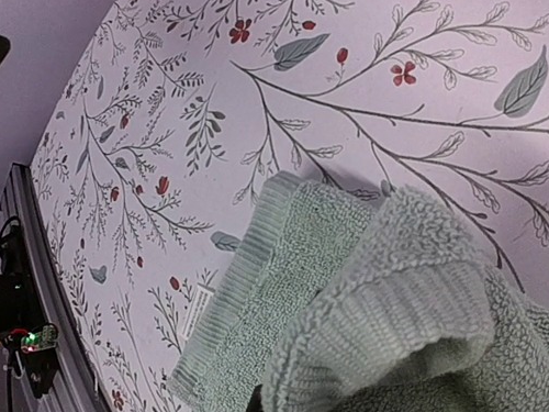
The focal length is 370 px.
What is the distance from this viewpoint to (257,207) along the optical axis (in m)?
0.157

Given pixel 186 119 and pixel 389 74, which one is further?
pixel 186 119

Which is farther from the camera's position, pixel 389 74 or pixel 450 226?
pixel 389 74

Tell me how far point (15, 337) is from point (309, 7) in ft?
1.152

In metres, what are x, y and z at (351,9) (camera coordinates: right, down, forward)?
(0.038, -0.097, 0.165)

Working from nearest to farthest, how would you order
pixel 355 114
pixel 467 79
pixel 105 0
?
pixel 467 79
pixel 355 114
pixel 105 0

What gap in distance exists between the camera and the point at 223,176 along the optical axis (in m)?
0.192

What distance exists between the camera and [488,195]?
0.118 m

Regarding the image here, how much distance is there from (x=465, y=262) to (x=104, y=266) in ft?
0.762

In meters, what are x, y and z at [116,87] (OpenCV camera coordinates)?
(-0.132, -0.099, 0.285)

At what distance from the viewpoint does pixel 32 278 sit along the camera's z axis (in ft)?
1.017

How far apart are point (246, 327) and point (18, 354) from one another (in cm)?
35.2

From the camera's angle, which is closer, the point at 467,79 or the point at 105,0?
the point at 467,79

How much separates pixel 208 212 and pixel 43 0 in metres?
0.373

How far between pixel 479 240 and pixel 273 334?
88mm

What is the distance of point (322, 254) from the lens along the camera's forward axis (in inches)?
5.58

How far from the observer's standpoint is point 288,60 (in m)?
0.181

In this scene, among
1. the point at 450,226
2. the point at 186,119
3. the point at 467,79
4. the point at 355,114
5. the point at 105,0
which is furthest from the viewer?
the point at 105,0

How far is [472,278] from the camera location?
0.298ft

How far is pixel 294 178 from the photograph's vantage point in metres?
0.153

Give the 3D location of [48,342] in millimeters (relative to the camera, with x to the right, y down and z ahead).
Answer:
(-194, 116, 267)

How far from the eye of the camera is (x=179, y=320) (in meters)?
0.193

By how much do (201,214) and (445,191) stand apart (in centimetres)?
12.3
